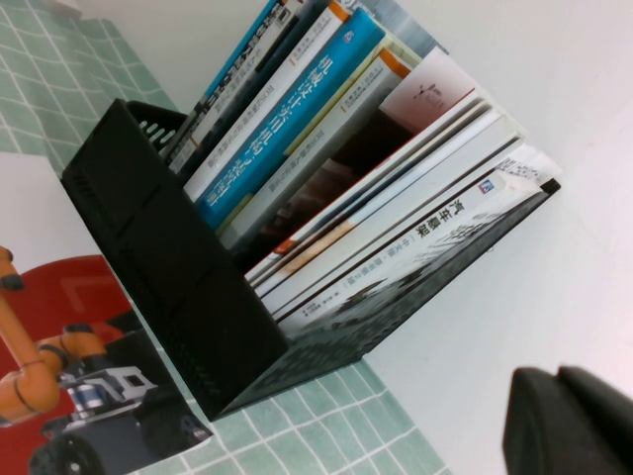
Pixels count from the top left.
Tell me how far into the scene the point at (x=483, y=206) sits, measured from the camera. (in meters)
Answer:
0.38
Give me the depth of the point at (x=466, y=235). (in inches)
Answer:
18
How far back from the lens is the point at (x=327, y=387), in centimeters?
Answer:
56
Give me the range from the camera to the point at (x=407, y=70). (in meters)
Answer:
0.43
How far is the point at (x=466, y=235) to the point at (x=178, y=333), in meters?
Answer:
0.24
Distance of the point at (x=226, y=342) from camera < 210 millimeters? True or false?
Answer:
false
